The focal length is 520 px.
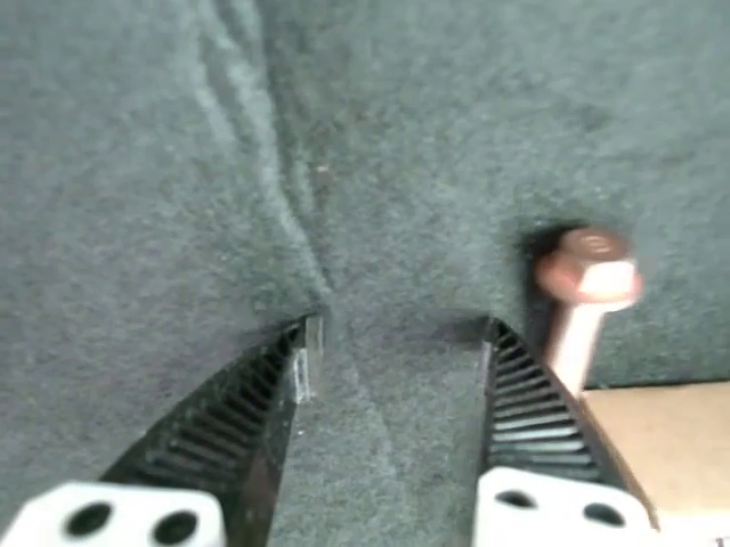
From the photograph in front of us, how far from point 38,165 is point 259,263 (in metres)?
0.04

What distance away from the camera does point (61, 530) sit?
66mm

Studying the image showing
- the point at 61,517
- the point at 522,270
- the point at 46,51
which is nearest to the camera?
the point at 61,517

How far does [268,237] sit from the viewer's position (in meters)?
0.11

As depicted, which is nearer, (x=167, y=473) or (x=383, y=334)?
(x=167, y=473)

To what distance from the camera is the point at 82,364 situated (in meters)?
0.12

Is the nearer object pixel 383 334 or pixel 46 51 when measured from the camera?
pixel 46 51

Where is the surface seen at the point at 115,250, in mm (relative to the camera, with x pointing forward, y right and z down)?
(106, -49, -3)

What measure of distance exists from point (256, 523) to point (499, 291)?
2.71 inches

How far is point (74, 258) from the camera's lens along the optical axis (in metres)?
0.11

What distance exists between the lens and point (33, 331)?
0.11 meters

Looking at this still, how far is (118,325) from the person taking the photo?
11.5 centimetres

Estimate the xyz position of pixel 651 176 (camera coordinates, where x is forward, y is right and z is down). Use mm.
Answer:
(107, 61, -19)

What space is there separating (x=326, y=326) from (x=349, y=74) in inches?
2.14

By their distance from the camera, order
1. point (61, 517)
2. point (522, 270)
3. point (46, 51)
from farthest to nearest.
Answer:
point (522, 270), point (46, 51), point (61, 517)

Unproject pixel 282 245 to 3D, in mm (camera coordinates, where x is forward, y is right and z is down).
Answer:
(108, -15, -4)

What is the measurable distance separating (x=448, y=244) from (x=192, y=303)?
0.06 m

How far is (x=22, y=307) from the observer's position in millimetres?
111

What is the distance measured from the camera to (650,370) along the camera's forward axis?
13.2cm

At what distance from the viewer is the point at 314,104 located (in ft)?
0.31

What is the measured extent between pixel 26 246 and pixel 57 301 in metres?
0.01
